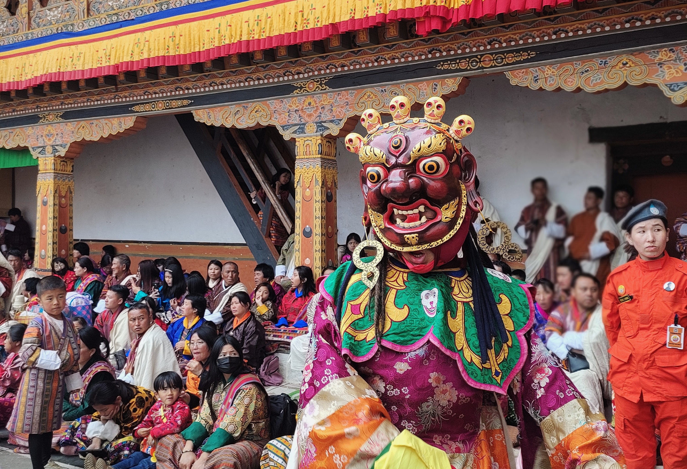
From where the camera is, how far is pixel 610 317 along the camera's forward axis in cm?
324

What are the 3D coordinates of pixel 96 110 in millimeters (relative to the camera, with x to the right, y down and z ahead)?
(-3425, -1713, 8391)

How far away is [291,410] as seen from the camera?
4191 mm

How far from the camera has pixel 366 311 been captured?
202cm

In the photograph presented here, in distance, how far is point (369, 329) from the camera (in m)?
1.99

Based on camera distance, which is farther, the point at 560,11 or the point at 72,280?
the point at 72,280

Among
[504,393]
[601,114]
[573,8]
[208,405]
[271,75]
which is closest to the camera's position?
[601,114]

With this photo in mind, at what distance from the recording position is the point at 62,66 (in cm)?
754

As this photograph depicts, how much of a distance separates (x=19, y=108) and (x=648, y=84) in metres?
8.51

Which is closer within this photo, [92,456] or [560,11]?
[92,456]

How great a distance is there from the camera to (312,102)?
665 cm

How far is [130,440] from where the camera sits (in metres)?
4.46

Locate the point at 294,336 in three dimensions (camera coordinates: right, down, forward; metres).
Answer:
(-0.50, 1.04, 6.21)

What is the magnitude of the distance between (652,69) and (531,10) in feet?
3.56

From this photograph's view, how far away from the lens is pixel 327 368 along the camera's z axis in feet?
6.11

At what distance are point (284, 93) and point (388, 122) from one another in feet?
16.2

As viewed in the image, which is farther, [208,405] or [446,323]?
[208,405]

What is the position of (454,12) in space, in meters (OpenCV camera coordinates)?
(0.90, -1.81, 4.95)

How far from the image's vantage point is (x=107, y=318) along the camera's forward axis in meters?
6.36

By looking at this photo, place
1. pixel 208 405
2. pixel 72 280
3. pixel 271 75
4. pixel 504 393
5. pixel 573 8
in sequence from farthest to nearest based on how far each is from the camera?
1. pixel 72 280
2. pixel 271 75
3. pixel 573 8
4. pixel 208 405
5. pixel 504 393

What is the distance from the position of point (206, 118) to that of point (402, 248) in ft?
19.4

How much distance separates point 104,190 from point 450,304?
35.8 ft

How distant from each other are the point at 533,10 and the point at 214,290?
4704 mm
